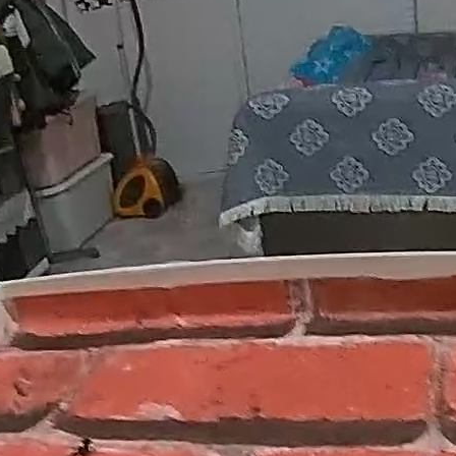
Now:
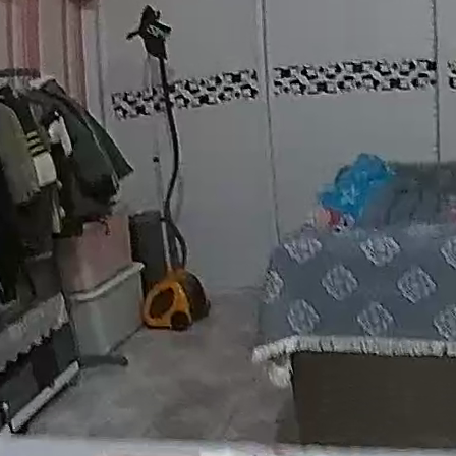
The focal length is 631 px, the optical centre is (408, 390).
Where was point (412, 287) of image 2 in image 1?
[388, 138]
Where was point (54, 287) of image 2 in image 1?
[19, 184]
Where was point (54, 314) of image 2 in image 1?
[19, 210]
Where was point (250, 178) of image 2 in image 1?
[220, 59]
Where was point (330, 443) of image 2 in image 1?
hidden
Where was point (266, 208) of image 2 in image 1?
[237, 88]
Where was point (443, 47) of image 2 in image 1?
out of view
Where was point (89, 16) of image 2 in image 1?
out of view
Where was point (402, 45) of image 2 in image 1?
out of view
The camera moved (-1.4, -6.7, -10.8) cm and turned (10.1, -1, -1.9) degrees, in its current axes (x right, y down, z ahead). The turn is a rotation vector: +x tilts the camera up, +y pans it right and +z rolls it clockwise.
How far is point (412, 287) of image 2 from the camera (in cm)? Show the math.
In image 1: (388, 138)
Lens distortion: too large to triangulate
Depth ≈ 147.6 cm
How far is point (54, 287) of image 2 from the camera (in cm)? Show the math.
In image 1: (19, 184)
Lens distortion: too large to triangulate
Depth ≈ 245.0 cm
